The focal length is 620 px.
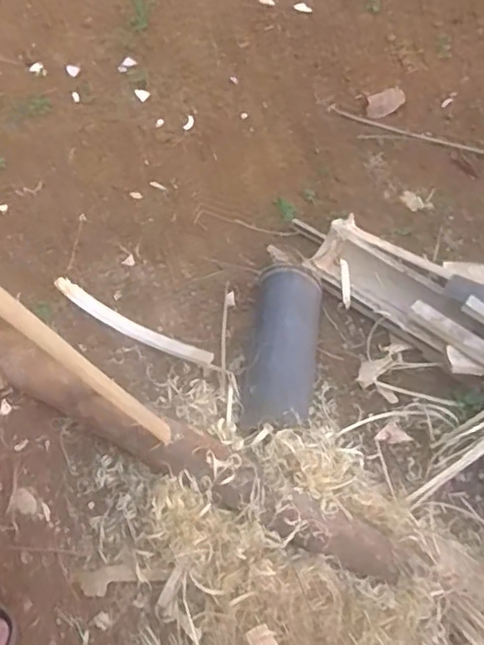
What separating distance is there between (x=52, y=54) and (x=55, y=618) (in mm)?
1025

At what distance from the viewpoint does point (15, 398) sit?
803 millimetres

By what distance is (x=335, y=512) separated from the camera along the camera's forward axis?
28.28 inches

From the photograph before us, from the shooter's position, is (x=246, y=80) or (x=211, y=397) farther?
(x=246, y=80)

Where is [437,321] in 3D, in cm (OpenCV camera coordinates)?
(26.7, -0.2, 87.3)

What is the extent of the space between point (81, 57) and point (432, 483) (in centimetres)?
100.6

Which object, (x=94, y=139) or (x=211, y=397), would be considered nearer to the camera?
(x=211, y=397)

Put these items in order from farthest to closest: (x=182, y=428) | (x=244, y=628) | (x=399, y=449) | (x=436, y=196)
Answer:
(x=436, y=196) → (x=399, y=449) → (x=182, y=428) → (x=244, y=628)

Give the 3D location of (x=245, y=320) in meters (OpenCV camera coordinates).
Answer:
(0.004, -0.004, 0.902)

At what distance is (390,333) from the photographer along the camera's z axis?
0.900m

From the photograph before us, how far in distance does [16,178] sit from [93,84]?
27.4 cm

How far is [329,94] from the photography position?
1.184 meters

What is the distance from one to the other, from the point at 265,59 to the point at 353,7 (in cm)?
28.8

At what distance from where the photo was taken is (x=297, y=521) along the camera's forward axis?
69.6 cm

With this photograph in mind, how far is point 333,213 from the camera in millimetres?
1030

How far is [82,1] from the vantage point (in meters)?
1.305

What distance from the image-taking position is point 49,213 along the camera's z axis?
3.240 ft

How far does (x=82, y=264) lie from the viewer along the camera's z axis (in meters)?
0.937

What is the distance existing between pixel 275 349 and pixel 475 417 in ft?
0.862

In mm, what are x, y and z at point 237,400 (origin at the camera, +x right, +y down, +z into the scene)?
(-7, 98, 797)

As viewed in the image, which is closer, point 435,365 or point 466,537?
point 466,537

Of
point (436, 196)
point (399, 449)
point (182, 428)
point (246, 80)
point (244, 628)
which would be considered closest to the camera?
point (244, 628)

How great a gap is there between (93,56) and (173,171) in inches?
14.14
